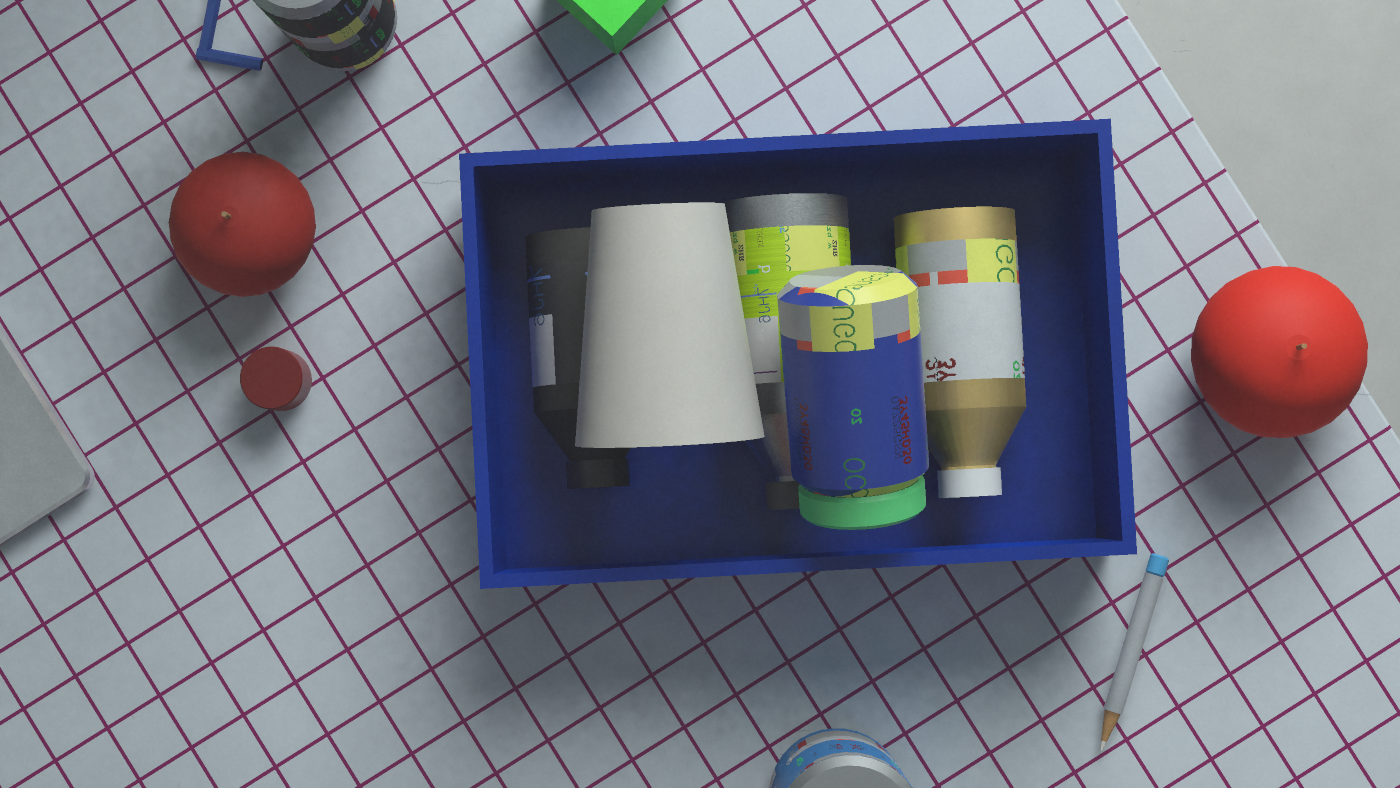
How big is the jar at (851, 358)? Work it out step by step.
True size ≈ 11.6 cm
Edges: (845, 266), (863, 528)
Apparent size = √((863 − 845)² + (528 − 266)²) = 263 px
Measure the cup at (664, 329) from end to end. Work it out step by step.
True size ≈ 10.5 cm
Edges: (658, 204), (670, 445)
Apparent size = √((670 − 658)² + (445 − 204)²) = 241 px
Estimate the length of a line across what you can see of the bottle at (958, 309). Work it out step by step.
True size ≈ 13.5 cm
Edges: (953, 208), (970, 496)
Apparent size = √((970 − 953)² + (496 − 208)²) = 289 px
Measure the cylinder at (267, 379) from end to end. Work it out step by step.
True size ≈ 3.4 cm
Edges: (240, 379), (311, 379)
Apparent size = 311 − 240 = 71 px
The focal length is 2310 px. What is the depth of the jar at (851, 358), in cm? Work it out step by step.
Distance from the camera = focal length × true size / apparent size = 2310 × 11.6 / 263 = 101.9 cm
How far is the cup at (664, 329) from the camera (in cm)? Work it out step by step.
Distance from the camera = focal length × true size / apparent size = 2310 × 10.5 / 241 = 100.6 cm
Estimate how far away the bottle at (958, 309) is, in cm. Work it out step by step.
Distance from the camera = focal length × true size / apparent size = 2310 × 13.5 / 289 = 107.9 cm
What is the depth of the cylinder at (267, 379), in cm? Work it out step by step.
Distance from the camera = focal length × true size / apparent size = 2310 × 3.4 / 71 = 110.6 cm
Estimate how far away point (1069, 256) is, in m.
1.131
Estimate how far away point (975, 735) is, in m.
1.124
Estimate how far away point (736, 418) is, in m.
1.012
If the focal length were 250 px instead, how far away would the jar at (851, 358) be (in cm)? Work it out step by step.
Distance from the camera = focal length × true size / apparent size = 250 × 11.6 / 263 = 11.0 cm
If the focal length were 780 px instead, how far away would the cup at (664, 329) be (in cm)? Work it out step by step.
Distance from the camera = focal length × true size / apparent size = 780 × 10.5 / 241 = 34.0 cm
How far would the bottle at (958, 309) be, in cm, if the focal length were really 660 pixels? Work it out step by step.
Distance from the camera = focal length × true size / apparent size = 660 × 13.5 / 289 = 30.8 cm
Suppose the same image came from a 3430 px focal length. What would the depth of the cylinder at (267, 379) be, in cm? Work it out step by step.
Distance from the camera = focal length × true size / apparent size = 3430 × 3.4 / 71 = 164.3 cm
